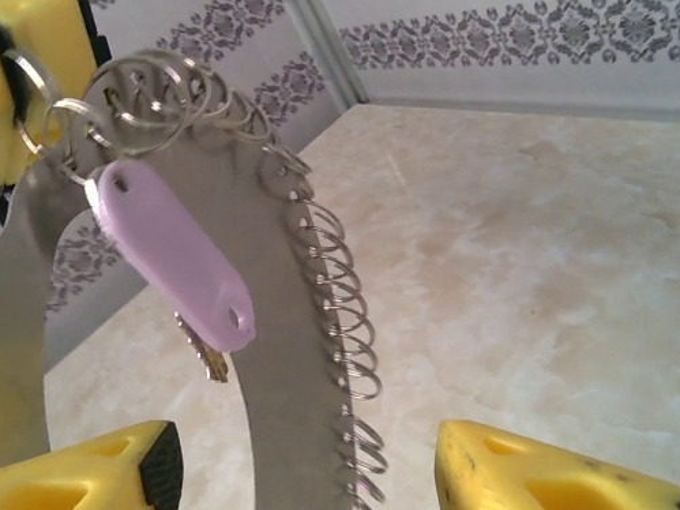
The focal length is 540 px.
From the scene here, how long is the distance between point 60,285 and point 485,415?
1.910ft

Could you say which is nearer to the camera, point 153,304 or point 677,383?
point 677,383

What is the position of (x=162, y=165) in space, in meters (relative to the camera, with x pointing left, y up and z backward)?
(0.039, 0.020, -0.117)

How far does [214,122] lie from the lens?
0.405ft

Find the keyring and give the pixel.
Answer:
[175,248]

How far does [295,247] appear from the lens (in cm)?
14.3

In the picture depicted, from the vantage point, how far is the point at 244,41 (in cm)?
76.0

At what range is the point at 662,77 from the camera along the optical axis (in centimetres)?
50.2

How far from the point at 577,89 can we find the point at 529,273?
10.20 inches

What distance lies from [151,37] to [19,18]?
0.658m

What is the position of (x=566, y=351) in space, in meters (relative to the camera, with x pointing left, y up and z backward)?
(-0.150, -0.064, -0.368)

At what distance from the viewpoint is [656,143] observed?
18.59 inches

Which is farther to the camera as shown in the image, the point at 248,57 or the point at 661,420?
the point at 248,57

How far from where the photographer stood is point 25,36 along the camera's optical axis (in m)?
0.100

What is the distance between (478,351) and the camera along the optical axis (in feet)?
1.311

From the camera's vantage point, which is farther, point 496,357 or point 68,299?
point 68,299

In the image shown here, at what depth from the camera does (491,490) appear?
0.069m

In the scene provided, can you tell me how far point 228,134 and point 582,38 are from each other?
517mm
